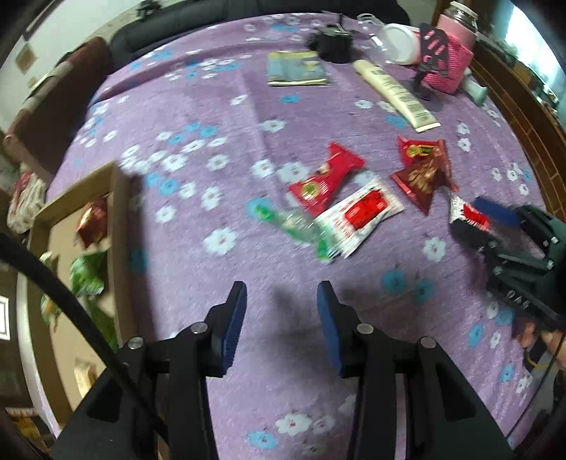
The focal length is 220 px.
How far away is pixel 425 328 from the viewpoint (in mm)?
137

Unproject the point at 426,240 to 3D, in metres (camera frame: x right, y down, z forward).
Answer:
(0.128, 0.007, 0.161)

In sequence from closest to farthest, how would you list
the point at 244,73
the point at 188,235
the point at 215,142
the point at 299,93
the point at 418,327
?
the point at 418,327 < the point at 188,235 < the point at 215,142 < the point at 299,93 < the point at 244,73

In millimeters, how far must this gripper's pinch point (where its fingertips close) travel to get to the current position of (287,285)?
28

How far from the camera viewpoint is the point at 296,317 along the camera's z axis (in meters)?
0.15

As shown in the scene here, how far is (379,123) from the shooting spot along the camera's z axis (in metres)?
0.20

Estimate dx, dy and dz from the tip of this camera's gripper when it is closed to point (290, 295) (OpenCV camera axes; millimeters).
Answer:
(8, 11, 24)

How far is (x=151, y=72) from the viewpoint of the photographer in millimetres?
274

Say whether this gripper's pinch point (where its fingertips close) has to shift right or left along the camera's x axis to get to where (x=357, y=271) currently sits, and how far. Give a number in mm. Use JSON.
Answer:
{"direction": "right", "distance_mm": 58}

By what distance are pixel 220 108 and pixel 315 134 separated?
126mm

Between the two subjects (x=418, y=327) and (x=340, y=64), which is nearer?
(x=418, y=327)

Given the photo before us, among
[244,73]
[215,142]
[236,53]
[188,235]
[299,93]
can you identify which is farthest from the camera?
[236,53]

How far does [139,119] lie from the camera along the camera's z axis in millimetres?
241

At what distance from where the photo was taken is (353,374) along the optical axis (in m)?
0.06

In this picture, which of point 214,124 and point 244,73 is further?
point 244,73

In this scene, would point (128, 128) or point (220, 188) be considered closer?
point (220, 188)

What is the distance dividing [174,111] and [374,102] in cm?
26.4

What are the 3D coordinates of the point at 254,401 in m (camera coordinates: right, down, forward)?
(-0.020, 0.127, 0.128)

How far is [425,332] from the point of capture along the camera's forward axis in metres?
0.14

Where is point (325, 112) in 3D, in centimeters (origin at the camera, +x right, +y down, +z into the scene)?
(5.0, -13.6, 21.4)

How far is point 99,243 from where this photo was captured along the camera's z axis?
174 millimetres

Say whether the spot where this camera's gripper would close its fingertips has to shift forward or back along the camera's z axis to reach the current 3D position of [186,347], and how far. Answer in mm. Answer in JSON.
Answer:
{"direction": "back", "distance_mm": 65}

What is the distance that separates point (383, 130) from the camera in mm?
200

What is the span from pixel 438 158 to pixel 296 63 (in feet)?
0.80

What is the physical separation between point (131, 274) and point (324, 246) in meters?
0.17

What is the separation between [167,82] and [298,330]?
416mm

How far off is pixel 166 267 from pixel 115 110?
0.31 m
